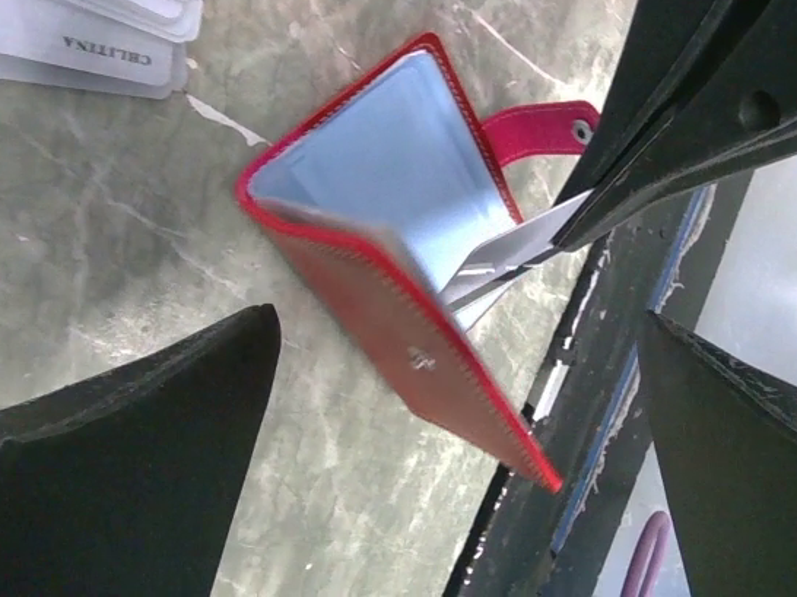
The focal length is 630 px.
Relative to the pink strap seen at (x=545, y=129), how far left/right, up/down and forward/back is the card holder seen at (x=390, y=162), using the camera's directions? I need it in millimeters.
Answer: left: 54, then down: 16, then back: 23
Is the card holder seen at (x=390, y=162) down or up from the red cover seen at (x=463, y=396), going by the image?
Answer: up
